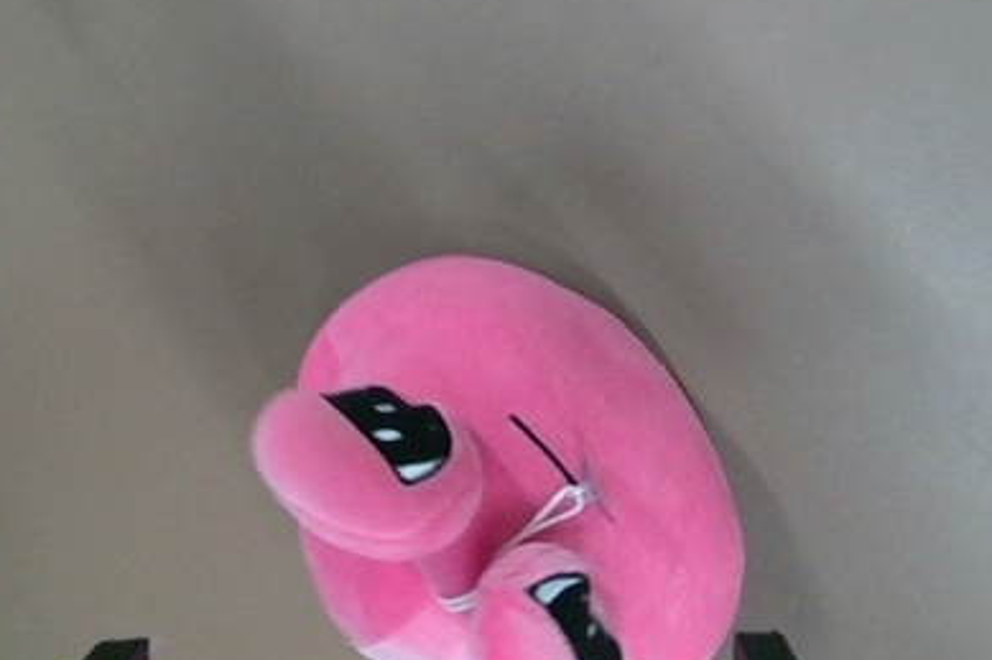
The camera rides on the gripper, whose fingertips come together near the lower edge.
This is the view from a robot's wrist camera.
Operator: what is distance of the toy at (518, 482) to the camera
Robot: ~29.7 centimetres
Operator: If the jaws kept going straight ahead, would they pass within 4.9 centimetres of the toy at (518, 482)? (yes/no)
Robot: yes
